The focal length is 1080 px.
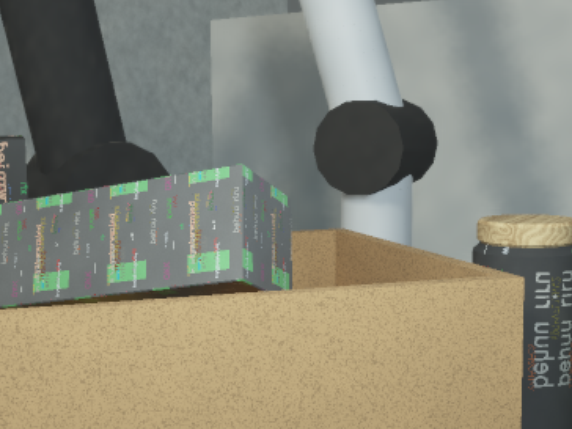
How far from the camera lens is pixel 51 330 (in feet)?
1.737

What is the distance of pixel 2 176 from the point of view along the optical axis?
0.771m

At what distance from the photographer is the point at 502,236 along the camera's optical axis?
0.697 m

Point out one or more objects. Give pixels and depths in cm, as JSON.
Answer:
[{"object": "box", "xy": [137, 242], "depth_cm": 62.9}]

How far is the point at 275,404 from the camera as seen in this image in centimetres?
57.3

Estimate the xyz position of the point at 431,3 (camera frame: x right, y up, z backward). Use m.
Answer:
(0.171, 0.249, -1.318)

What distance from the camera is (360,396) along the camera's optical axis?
58.9 centimetres

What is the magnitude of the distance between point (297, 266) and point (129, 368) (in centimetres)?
30.8

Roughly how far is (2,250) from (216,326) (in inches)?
7.16

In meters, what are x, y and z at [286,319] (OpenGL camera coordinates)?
(0.000, -0.055, -0.571)

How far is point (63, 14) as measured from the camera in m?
0.922

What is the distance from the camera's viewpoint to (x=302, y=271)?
0.839 meters

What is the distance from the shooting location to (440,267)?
2.243ft
